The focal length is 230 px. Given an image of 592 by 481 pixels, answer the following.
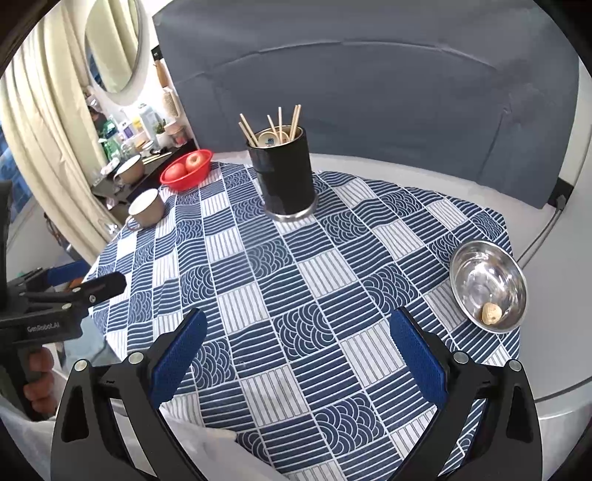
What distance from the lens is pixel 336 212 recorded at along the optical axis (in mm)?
446

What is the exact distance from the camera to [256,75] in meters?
0.463

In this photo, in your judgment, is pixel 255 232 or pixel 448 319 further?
pixel 255 232

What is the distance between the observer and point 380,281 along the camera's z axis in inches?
13.12

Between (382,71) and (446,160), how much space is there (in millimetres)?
257

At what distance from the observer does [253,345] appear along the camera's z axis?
11.91 inches

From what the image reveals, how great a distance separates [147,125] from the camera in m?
0.687

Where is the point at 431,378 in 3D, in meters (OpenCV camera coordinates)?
(0.051, 0.050, 0.064)

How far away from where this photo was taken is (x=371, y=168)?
53.6cm

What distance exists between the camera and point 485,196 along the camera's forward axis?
416 mm

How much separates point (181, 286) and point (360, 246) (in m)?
0.336

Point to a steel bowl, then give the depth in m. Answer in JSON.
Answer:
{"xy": [488, 284], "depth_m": 0.281}

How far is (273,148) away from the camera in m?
0.340

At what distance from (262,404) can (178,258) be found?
0.330 metres

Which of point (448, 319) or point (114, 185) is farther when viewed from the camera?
point (114, 185)

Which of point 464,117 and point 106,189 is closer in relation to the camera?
point 464,117

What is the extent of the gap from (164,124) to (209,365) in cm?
84.5

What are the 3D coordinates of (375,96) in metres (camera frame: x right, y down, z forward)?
(0.176, -0.330, 0.403)
